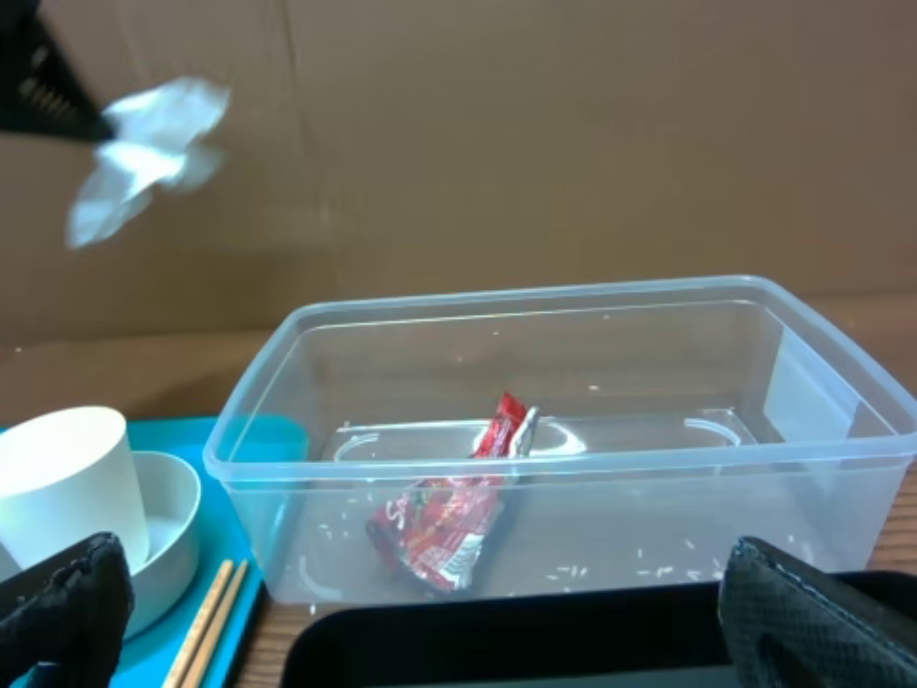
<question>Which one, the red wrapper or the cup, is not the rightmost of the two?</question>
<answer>the cup</answer>
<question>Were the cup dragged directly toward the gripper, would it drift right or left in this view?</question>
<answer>right</answer>
